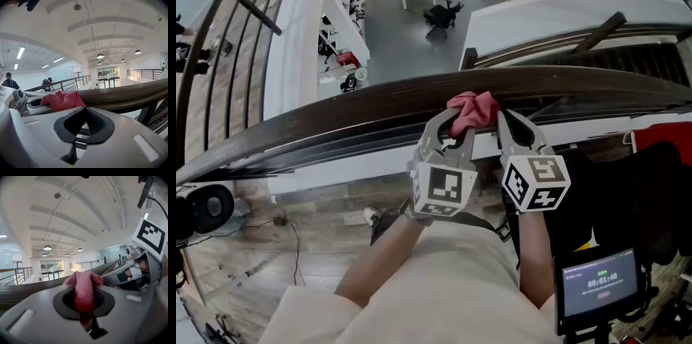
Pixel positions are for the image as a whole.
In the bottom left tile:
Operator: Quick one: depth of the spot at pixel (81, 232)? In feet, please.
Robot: 13.7
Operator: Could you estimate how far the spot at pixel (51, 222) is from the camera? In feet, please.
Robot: 7.7
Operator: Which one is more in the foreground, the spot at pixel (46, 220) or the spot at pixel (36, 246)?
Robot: spot at pixel (46, 220)
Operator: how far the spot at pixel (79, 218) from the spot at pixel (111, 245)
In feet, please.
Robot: 12.0
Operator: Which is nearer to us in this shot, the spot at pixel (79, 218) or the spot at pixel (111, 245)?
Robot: spot at pixel (79, 218)
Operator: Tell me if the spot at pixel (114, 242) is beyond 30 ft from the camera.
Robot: no
